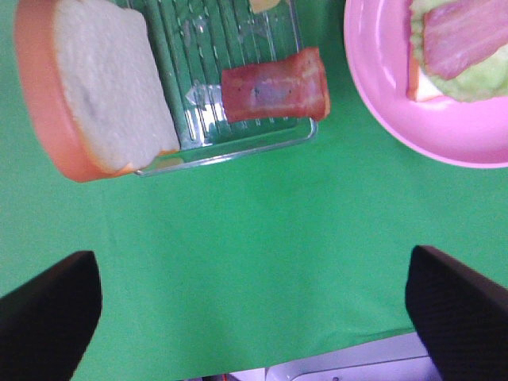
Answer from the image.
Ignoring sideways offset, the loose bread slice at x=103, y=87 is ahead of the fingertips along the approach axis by eleven centimetres.
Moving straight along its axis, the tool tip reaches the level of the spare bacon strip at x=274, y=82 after twenty centimetres.
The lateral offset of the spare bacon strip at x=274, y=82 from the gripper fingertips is two centimetres right.
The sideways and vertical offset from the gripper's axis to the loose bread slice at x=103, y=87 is eight centimetres left and four centimetres up.
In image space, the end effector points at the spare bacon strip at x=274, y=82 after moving up.
